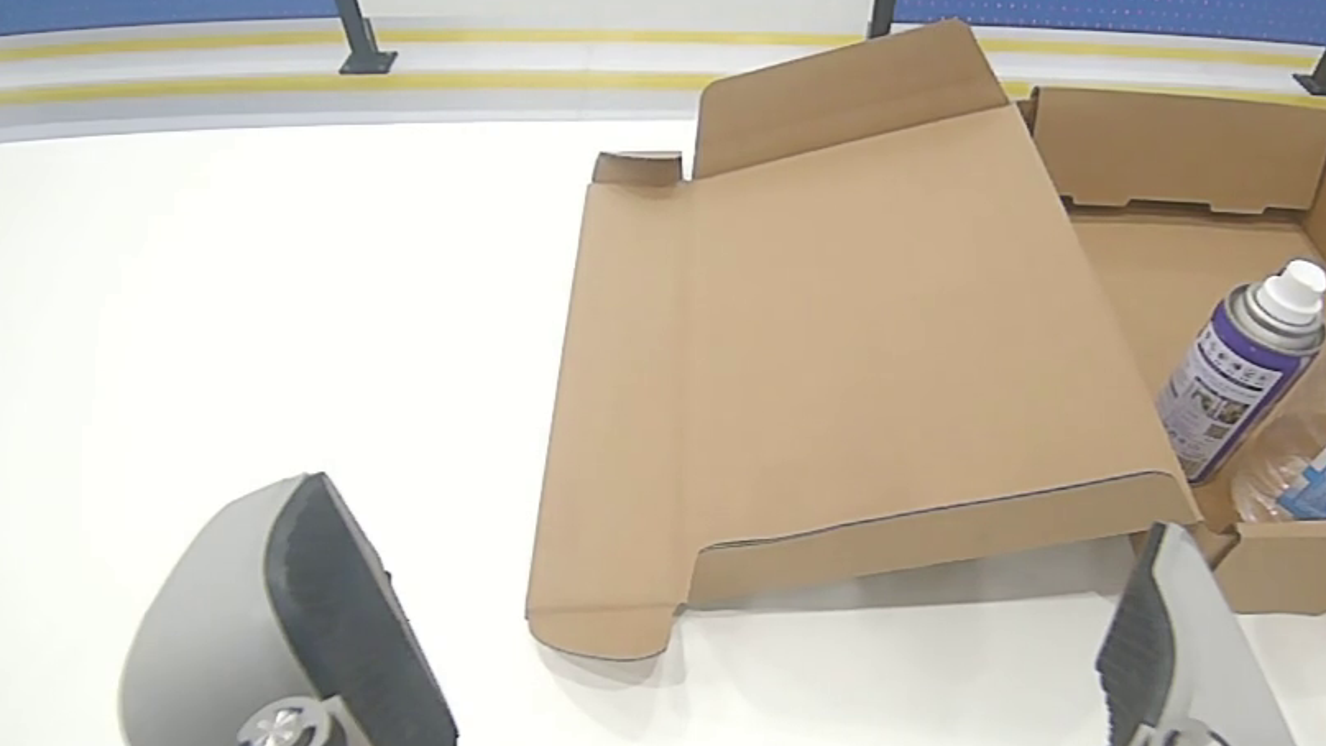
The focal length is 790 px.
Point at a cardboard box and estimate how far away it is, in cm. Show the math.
Location: (847, 352)
Opposite edges: (556, 399), (1088, 266)
Span in pixels = √((1088 − 556)² + (399 − 266)²) = 548 px
Real span ≈ 26.8 cm
Depth = focal length × real span ÷ span in pixels = 790 × 26.8 ÷ 548 = 38.6 cm
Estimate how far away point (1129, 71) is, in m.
2.282
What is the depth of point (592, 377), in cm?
40.4
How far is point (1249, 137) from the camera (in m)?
0.481
